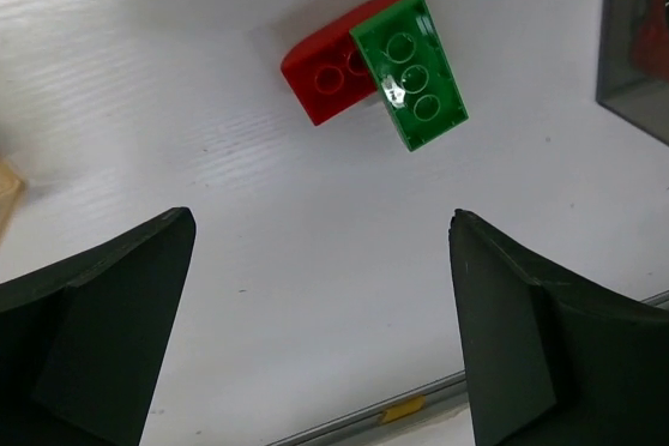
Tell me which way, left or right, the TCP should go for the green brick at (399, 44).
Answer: Right
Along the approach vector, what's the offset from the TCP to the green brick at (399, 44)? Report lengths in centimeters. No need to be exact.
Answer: 8 cm
